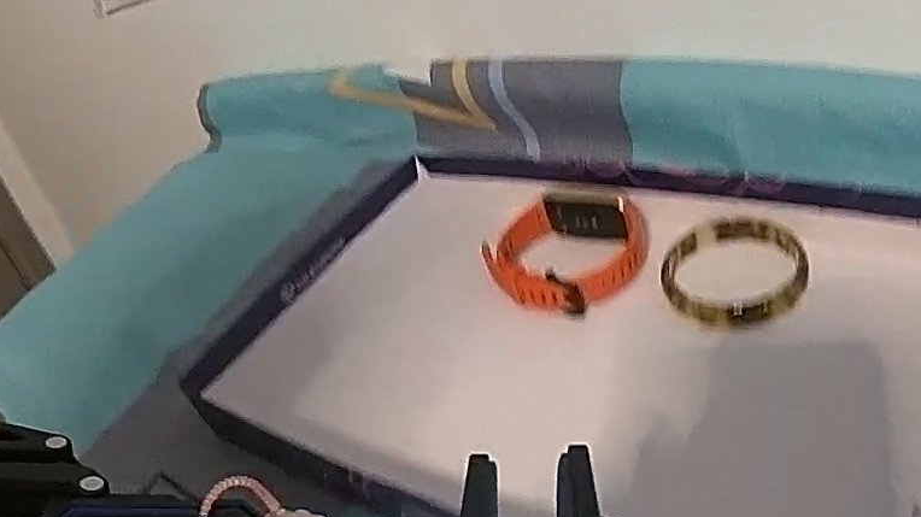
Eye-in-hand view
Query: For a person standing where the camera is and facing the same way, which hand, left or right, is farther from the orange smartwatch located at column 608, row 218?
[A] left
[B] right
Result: A
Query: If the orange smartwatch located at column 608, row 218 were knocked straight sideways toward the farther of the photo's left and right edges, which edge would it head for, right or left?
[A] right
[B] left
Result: B
